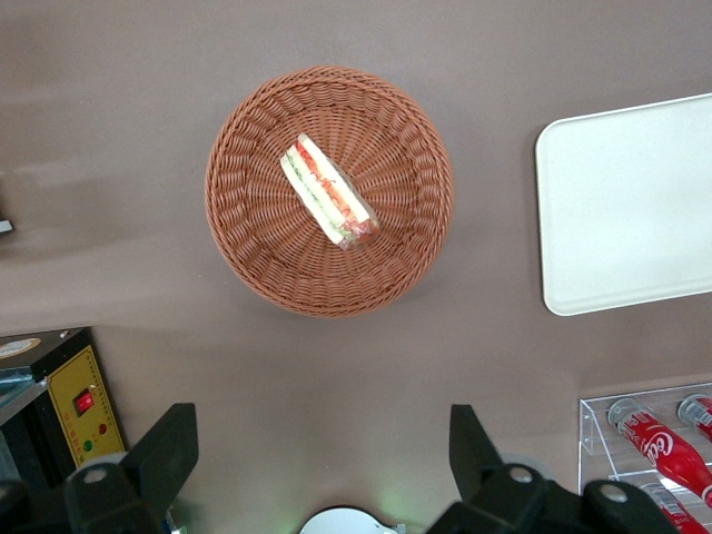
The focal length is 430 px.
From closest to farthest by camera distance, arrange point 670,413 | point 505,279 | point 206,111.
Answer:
point 206,111
point 505,279
point 670,413

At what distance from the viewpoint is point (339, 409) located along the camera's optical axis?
2.137 ft

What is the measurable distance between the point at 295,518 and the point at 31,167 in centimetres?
64.4

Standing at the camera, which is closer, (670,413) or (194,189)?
(194,189)

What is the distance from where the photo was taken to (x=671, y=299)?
0.611 metres

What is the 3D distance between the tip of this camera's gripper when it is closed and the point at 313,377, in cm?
48.6

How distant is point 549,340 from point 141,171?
60.5cm

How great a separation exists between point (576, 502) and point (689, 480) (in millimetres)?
576

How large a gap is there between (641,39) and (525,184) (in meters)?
0.210

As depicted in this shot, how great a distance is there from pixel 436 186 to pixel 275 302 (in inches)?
9.58

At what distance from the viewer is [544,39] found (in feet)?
1.691

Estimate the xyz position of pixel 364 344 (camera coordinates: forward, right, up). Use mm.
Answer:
(622, 8, -103)

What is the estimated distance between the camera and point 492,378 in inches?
25.25

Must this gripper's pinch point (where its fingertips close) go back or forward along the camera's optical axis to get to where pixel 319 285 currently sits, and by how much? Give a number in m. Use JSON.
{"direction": "forward", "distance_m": 0.410}

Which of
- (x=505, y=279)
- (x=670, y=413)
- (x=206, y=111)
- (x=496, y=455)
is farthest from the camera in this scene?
(x=670, y=413)

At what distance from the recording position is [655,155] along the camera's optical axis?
21.75 inches

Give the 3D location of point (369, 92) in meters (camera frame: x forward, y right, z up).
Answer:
(0.479, 0.012, 0.200)

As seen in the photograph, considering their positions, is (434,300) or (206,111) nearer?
(206,111)

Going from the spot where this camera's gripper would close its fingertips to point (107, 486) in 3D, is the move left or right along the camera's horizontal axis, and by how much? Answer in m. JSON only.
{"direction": "left", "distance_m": 0.047}

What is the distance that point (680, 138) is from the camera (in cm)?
54.7

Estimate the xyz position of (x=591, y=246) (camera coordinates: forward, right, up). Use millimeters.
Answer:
(585, 316, 36)

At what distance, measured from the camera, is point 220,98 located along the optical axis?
20.75 inches

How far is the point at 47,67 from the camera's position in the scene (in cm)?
51.4

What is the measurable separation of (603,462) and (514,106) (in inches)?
22.26

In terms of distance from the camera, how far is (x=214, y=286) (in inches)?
23.37

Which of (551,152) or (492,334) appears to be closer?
(551,152)

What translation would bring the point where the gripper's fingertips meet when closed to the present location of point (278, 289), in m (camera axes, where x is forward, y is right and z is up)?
(0.386, -0.090, 0.031)
